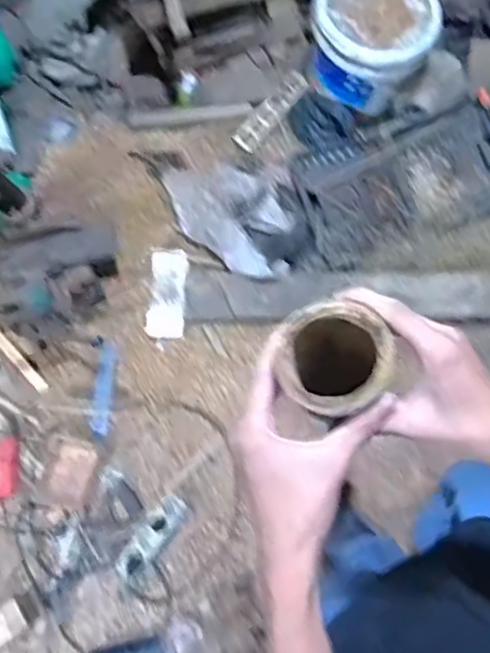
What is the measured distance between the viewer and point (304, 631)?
0.393 metres

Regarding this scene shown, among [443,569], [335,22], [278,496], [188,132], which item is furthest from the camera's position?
[188,132]

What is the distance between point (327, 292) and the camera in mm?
1507

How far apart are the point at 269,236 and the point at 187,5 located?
59.3cm

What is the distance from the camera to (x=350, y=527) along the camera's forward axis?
1420 millimetres

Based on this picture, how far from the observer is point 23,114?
5.617 ft

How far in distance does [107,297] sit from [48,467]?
437mm

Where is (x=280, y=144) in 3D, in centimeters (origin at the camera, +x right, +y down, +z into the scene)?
(10.3, -52.5, 168.7)

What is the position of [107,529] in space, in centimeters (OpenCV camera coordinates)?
(-32.5, 47.9, 150.8)

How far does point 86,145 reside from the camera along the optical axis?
5.551 ft

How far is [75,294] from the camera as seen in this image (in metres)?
1.478

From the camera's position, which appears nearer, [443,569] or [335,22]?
[443,569]

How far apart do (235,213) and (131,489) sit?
0.732m

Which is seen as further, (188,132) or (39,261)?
(188,132)

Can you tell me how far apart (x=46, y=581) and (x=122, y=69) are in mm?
1408

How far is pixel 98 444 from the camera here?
1561 millimetres

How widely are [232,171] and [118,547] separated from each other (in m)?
1.000

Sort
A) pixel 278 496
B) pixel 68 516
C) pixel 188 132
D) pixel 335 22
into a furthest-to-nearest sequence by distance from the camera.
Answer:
pixel 188 132 → pixel 68 516 → pixel 335 22 → pixel 278 496

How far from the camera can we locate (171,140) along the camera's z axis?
5.608 feet

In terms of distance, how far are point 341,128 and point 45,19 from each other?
87.2cm

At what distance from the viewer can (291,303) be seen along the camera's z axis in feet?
4.885

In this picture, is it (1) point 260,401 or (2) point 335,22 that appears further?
(2) point 335,22

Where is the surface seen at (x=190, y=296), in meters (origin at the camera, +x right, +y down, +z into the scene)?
(-0.139, -0.082, 1.578)
